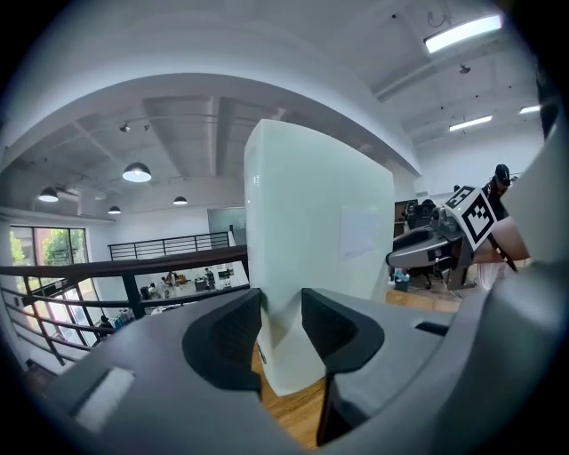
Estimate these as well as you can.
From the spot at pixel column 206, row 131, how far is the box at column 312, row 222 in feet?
13.6
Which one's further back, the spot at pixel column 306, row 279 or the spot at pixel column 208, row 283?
spot at pixel column 208, row 283
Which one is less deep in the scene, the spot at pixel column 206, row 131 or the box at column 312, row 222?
box at column 312, row 222
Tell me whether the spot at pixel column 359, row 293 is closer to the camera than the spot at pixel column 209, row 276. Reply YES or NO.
YES
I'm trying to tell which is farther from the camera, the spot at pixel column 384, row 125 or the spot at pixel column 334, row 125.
spot at pixel column 384, row 125
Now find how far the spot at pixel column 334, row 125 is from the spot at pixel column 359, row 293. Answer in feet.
5.8
